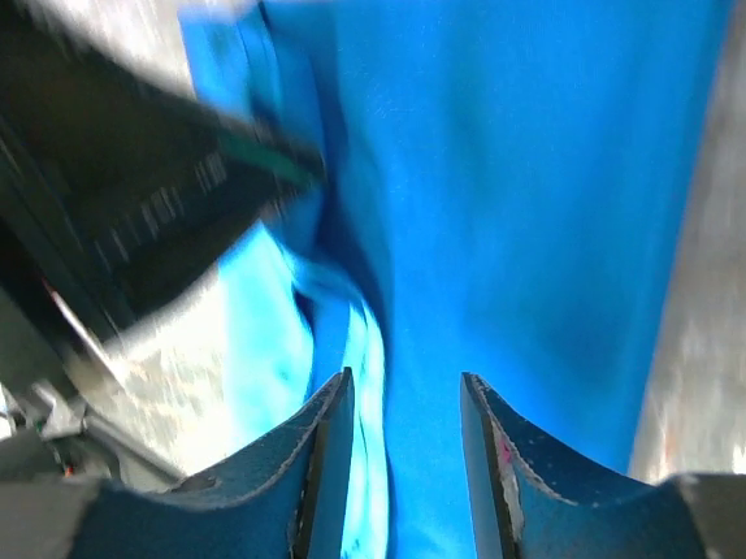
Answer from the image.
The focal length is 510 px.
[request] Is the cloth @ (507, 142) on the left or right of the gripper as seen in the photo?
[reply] right
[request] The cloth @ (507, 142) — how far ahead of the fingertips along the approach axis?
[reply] about 2.1 in
